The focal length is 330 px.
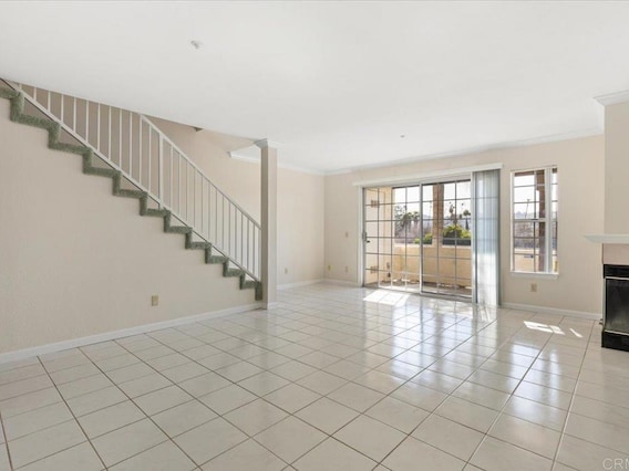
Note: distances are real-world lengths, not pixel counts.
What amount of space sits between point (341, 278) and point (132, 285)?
15.6ft

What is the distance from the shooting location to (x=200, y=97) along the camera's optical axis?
353 centimetres

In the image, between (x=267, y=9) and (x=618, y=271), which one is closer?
(x=267, y=9)

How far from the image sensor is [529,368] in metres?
3.04

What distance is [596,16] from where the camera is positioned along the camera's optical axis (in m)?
2.25

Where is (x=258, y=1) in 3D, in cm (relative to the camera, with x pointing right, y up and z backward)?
(-35, 148, -207)

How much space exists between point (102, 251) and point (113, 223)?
1.11 feet

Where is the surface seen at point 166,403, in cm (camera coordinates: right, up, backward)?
(-106, -120, -233)

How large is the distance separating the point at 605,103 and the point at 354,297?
4302mm

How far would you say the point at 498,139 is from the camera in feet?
16.9

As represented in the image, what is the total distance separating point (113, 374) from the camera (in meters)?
2.80

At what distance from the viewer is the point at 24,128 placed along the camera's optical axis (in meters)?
3.15

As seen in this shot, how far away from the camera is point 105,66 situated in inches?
112

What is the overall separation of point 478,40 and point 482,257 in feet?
12.7

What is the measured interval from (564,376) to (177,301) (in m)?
4.18

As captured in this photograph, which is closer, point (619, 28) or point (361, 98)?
point (619, 28)

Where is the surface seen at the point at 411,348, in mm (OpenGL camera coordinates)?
(1006, -1185, -3492)

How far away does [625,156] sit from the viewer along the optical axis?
3567mm

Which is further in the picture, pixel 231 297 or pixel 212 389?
pixel 231 297

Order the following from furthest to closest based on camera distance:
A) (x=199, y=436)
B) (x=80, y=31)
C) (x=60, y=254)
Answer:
(x=60, y=254)
(x=80, y=31)
(x=199, y=436)

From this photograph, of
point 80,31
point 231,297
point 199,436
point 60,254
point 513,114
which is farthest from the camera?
point 231,297

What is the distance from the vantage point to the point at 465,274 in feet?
20.5

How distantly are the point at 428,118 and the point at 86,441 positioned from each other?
448 centimetres
